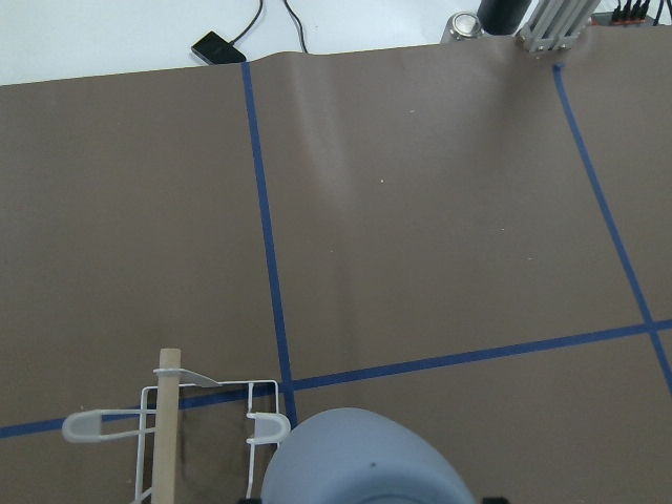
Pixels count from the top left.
Prompt: Range to point 135,153?
A) 122.5 centimetres B) 56.7 centimetres C) 264.6 centimetres
Response: B

Prompt: Range to point 13,433?
A) 46.9 centimetres B) 91.0 centimetres C) 176.6 centimetres
Response: A

Prompt: Where along the depth axis is point 255,323, counting from the camera?
A) 12.8 centimetres B) 51.4 centimetres C) 25.6 centimetres D) 6.4 centimetres
Response: B

Prompt: What's the depth to point 2,363?
A) 78.7 centimetres B) 126.8 centimetres C) 30.4 centimetres D) 48.9 centimetres
Response: D

Prompt: Where along the depth axis is point 229,155, counting from the camera?
A) 57.3 centimetres B) 187.9 centimetres C) 340.5 centimetres D) 103.7 centimetres
Response: A

